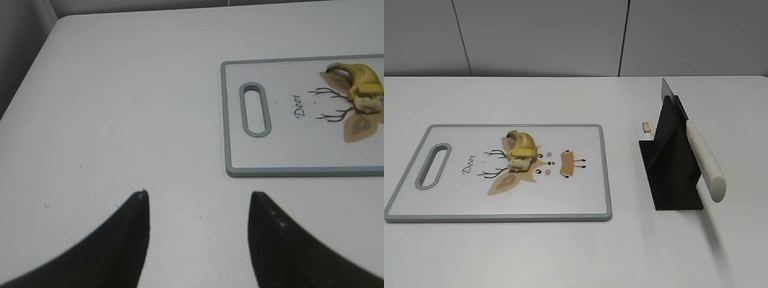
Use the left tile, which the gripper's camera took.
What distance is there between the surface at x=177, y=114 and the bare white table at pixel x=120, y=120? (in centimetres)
9
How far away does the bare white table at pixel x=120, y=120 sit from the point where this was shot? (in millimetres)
456
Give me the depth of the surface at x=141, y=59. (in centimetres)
55
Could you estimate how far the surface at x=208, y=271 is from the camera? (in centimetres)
31
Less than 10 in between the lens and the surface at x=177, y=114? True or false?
false
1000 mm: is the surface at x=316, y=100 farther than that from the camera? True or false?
false
